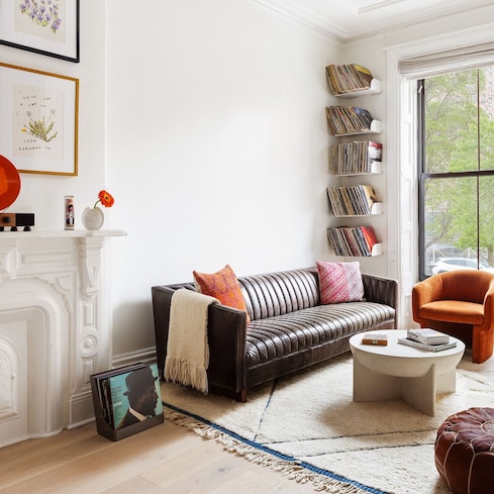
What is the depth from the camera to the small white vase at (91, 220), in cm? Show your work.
Edges: (94, 205), (94, 232)
Real span across the line of sight ≈ 15.0 cm
Span in the image = 232 - 205 = 27 px
Focal length ≈ 550 px
Distance from the camera = focal length * real span / span in the image = 550 * 15.0 / 27 = 305.6 cm
